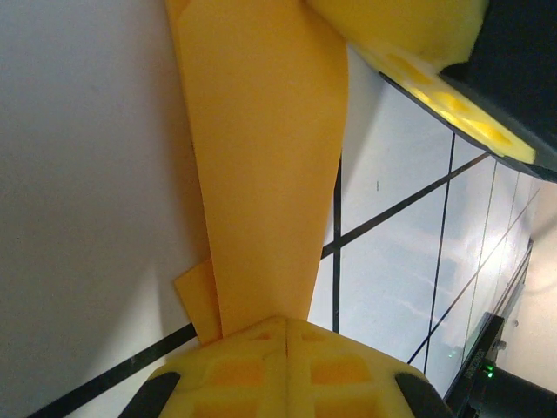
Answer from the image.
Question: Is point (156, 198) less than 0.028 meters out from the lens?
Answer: No

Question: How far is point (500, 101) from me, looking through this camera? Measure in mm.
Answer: It's roughly 56 millimeters from the lens.

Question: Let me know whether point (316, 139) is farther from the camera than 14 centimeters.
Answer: No

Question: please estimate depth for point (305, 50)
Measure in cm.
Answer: Somewhere near 7.6 centimeters.

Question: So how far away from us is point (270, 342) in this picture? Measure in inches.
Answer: Close to 3.0 inches.

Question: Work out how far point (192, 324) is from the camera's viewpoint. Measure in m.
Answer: That's 0.074 meters.

